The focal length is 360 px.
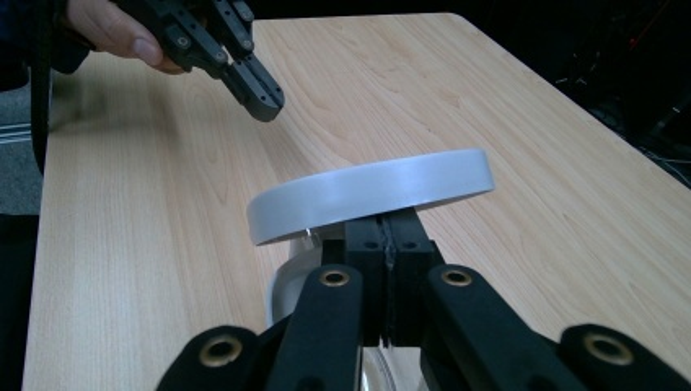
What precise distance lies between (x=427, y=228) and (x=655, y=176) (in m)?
0.305

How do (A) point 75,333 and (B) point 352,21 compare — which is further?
(B) point 352,21

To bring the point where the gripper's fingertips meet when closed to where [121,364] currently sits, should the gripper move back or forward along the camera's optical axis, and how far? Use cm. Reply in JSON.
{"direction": "forward", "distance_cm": 9.1}

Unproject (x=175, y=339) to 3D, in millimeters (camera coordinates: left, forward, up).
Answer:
(104, 216, -89)

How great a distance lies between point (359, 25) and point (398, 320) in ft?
1.782

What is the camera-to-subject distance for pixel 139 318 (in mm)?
221

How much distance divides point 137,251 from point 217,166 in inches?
3.80

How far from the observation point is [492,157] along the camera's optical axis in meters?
0.380

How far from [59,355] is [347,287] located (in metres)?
0.225

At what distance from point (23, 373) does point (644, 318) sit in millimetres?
420

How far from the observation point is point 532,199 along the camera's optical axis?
13.61 inches

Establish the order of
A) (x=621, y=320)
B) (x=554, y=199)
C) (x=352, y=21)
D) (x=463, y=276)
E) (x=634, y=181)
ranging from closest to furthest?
1. (x=463, y=276)
2. (x=621, y=320)
3. (x=554, y=199)
4. (x=634, y=181)
5. (x=352, y=21)

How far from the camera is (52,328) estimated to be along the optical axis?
0.690 ft

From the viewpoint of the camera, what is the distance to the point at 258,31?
0.480 meters

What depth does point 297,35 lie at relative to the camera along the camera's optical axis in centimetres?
49.0

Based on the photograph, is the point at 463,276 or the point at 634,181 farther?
the point at 634,181

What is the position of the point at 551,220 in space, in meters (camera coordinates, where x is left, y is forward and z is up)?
(-0.194, 0.331, -0.024)

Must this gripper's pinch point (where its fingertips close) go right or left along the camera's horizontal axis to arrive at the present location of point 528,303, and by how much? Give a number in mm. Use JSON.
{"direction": "right", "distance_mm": 132}

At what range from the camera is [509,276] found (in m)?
0.283

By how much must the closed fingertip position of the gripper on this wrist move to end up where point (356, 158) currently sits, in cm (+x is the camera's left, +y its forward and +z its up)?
(-0.2, 23.4, 4.2)

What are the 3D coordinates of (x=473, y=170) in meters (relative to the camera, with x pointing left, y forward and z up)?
(-0.035, 0.097, 0.007)

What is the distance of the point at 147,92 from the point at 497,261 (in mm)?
374

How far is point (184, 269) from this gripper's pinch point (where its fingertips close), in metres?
0.186

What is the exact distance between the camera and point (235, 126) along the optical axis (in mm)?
350

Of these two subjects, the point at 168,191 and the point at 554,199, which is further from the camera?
the point at 554,199

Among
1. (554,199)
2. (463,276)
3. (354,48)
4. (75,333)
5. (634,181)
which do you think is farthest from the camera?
(354,48)

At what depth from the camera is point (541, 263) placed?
296 millimetres
